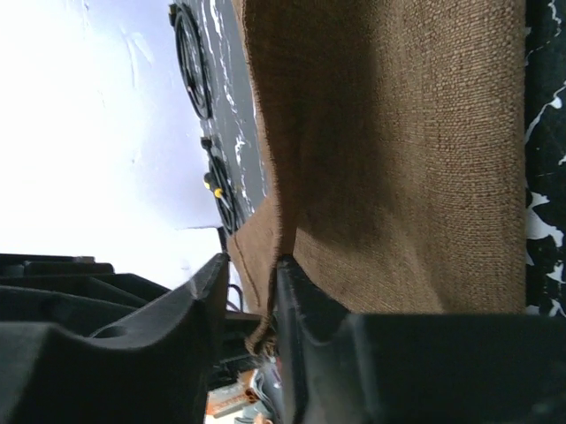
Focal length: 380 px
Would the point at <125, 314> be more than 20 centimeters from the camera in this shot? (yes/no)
no
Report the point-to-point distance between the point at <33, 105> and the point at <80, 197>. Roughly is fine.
about 16 centimeters
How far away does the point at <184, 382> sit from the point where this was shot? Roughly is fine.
about 7 centimeters
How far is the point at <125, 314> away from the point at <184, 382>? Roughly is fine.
about 7 centimeters
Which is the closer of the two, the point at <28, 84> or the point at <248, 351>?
the point at <248, 351>
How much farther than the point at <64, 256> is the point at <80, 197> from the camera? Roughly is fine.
about 48 centimeters
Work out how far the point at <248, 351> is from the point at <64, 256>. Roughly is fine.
about 9 centimeters
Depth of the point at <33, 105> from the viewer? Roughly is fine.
about 57 centimeters
